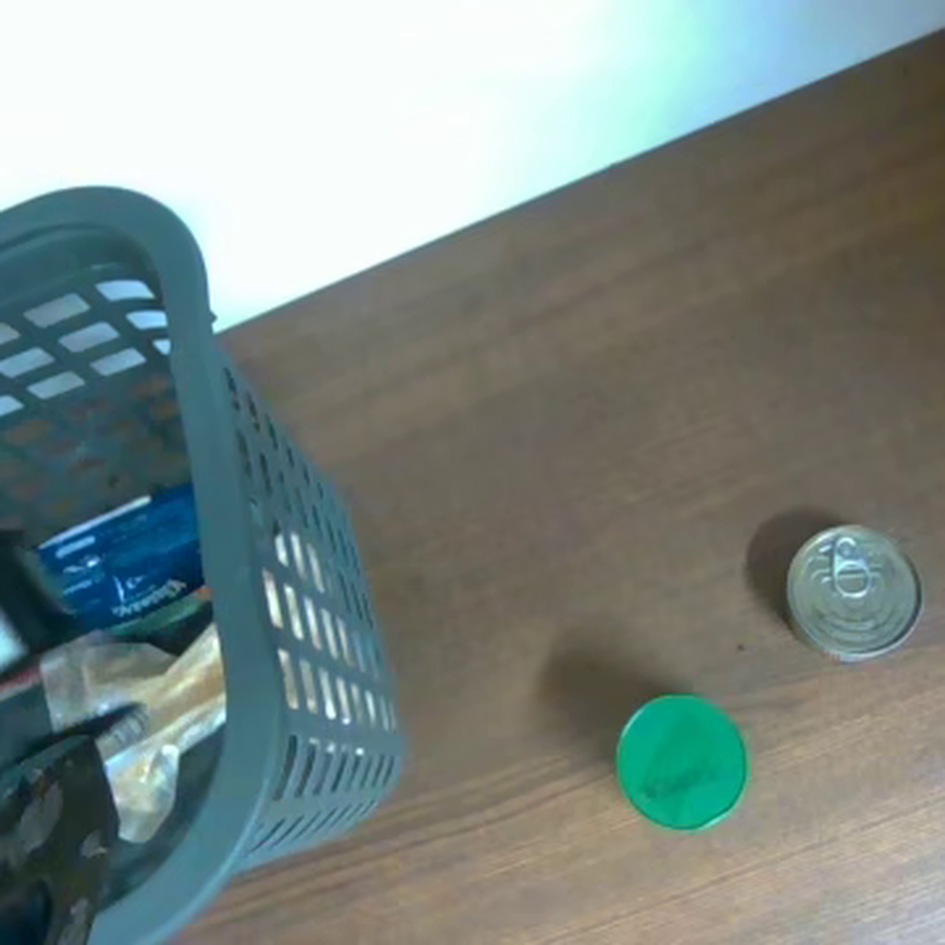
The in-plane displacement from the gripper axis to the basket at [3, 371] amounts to 28 centimeters to the left and 6 centimeters down.
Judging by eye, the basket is 43 centimeters from the camera.
